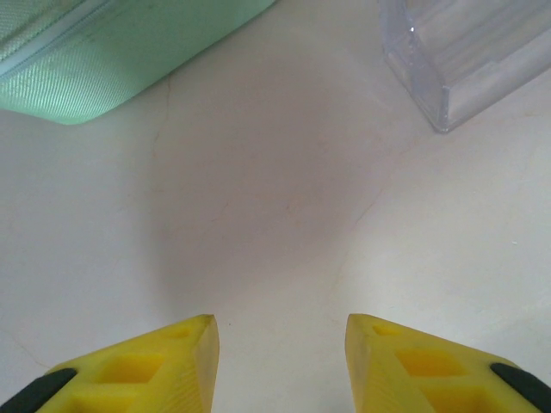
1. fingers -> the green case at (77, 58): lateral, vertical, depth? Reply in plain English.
Estimate: 11.2 cm to the left, 6.6 cm up and 13.2 cm forward.
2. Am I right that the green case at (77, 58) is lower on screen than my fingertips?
No.
